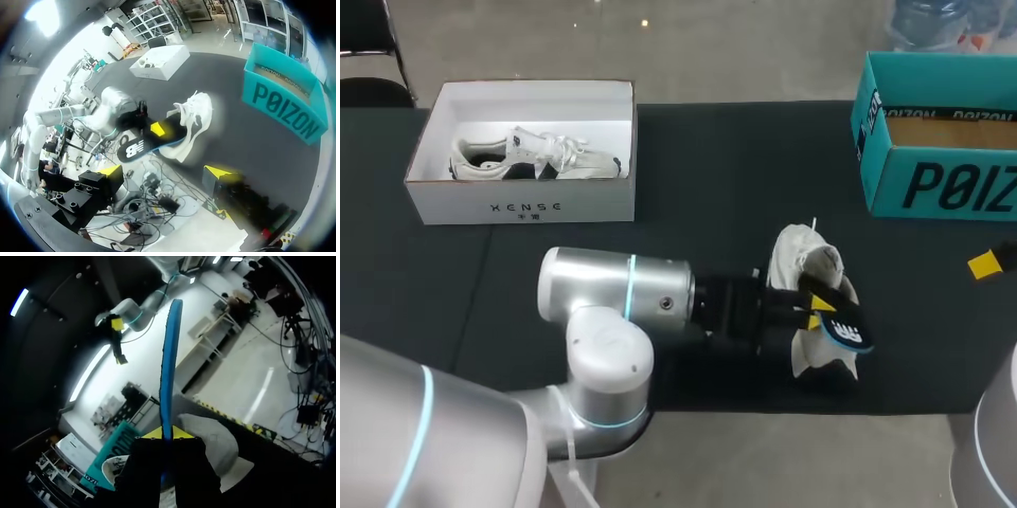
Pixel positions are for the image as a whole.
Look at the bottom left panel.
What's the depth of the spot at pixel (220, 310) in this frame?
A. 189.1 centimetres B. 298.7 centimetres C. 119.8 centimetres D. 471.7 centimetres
B. 298.7 centimetres
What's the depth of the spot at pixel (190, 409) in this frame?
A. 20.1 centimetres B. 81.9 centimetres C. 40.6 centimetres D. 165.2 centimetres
C. 40.6 centimetres
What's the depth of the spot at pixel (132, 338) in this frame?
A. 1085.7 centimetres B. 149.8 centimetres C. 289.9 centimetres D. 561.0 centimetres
C. 289.9 centimetres
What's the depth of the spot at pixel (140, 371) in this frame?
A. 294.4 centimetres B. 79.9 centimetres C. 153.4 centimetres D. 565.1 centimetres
A. 294.4 centimetres
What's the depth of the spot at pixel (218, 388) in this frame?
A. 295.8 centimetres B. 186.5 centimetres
B. 186.5 centimetres
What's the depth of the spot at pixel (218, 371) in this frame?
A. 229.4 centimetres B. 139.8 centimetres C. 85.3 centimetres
A. 229.4 centimetres
